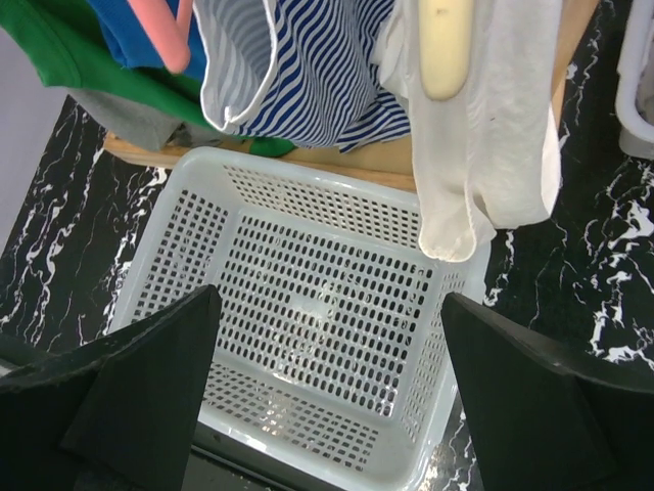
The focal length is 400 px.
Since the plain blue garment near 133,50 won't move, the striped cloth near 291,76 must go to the left in the image to meet it.
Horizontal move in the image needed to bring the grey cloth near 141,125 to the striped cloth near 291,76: right.
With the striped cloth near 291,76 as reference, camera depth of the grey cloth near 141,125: farther.
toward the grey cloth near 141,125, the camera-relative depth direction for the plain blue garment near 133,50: farther
